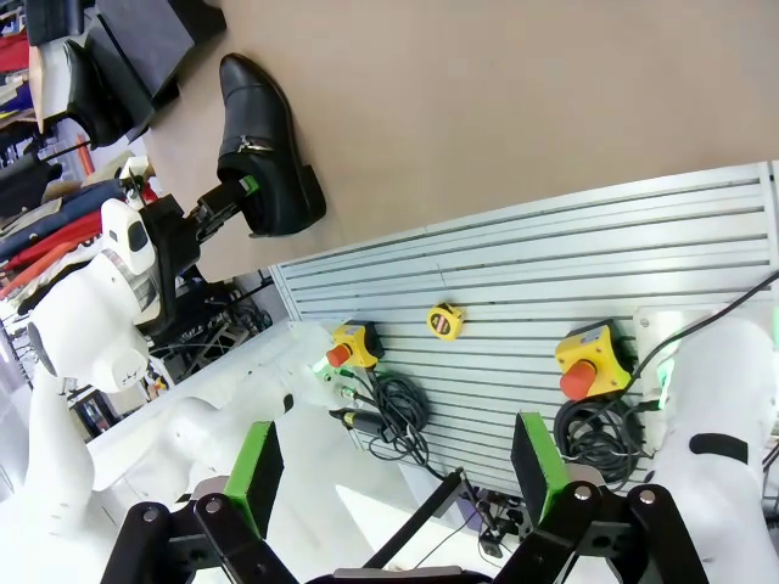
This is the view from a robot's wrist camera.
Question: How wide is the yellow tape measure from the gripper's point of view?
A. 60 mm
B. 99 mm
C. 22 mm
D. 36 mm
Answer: A

